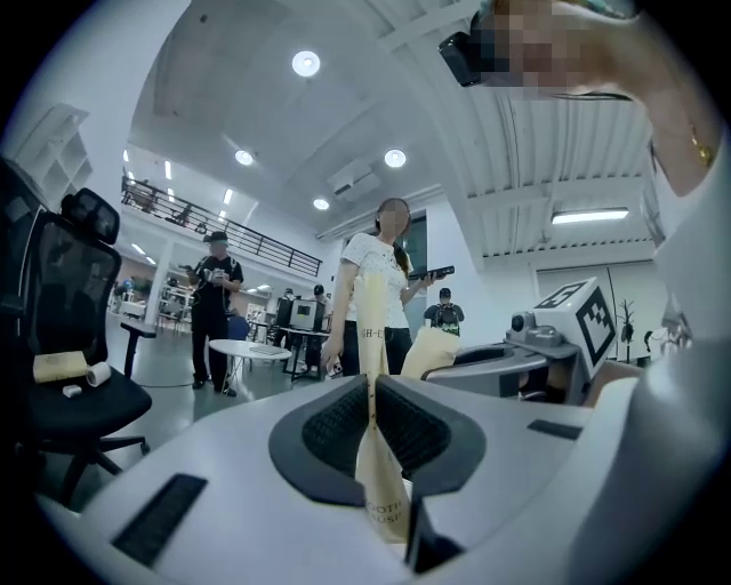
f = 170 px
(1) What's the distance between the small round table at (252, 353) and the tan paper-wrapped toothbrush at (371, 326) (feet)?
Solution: 3.2 feet
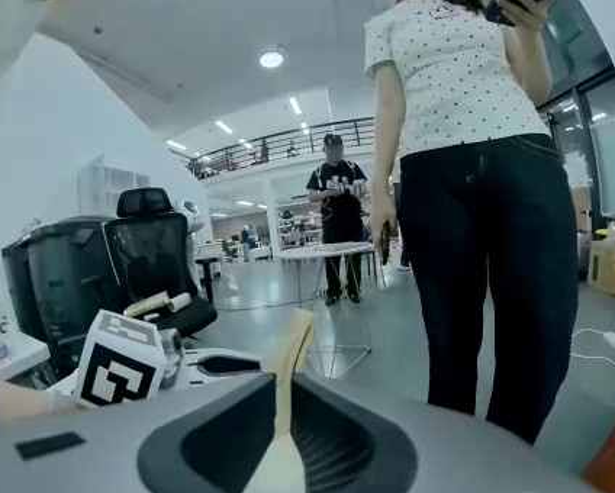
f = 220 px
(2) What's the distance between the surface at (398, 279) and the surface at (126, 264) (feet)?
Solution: 9.2 feet
